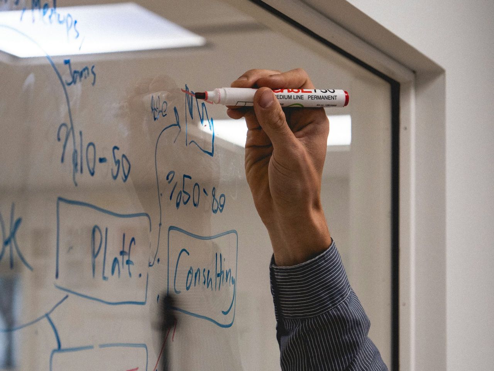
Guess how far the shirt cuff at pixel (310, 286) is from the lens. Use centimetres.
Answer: 69.2
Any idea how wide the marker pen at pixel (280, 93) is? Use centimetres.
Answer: 1.3
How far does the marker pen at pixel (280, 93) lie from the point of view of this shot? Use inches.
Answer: 25.6
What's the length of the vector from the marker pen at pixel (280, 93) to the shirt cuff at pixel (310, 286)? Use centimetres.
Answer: 17.8
